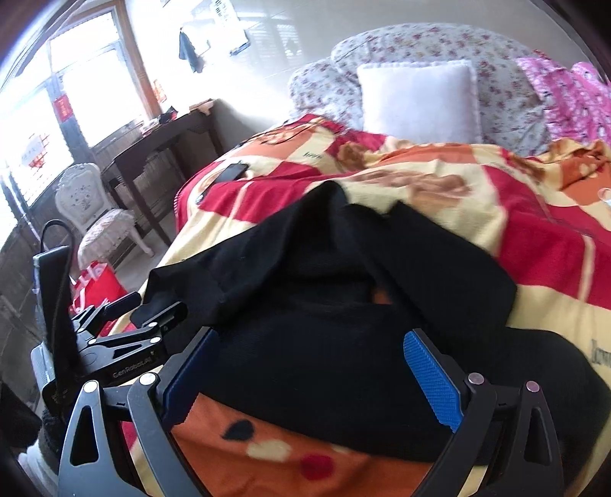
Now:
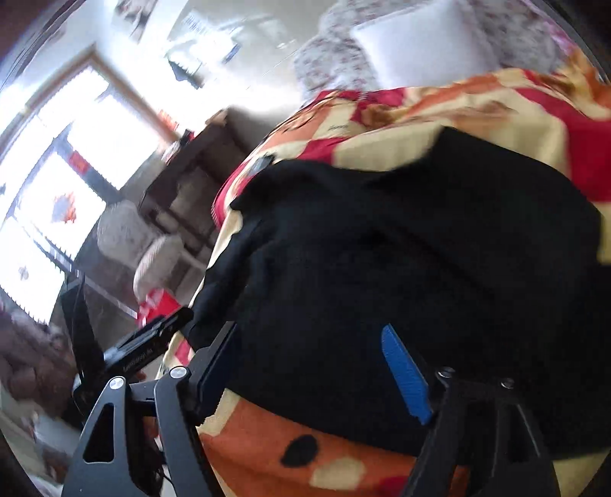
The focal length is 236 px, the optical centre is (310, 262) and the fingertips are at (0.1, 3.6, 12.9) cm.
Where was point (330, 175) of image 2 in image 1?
[296, 208]
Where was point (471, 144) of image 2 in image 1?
[417, 218]
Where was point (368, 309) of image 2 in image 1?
[324, 325]
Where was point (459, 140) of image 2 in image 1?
[407, 213]
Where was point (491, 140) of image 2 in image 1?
[434, 218]
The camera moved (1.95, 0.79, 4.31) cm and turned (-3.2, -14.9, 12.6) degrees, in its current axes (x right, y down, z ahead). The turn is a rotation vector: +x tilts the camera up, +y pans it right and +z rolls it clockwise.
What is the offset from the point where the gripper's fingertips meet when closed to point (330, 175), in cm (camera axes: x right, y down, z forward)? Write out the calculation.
Same point in image 1: (296, 208)
Lens distortion: too large to triangulate
Estimated depth: about 19.8 cm
Right of the camera: about 1.8 cm
Down from the camera: about -7.7 cm
From the fingertips = (right, down, depth) - fingertips = (1.8, -7.7, 19.8) - (0.1, 3.6, 12.9) = (1.7, -11.3, 6.9) cm
Is that point where the fingertips would close? no
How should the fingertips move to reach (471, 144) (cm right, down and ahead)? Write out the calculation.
Same point in image 1: (417, 218)
Lens distortion: too large to triangulate
Estimated depth: about 13.2 cm
Right of the camera: about 12.4 cm
Down from the camera: about -9.0 cm
From the fingertips = (right, down, depth) - fingertips = (12.4, -9.0, 13.2) - (0.1, 3.6, 12.9) = (12.3, -12.6, 0.3) cm
Is that point where the fingertips would close? no
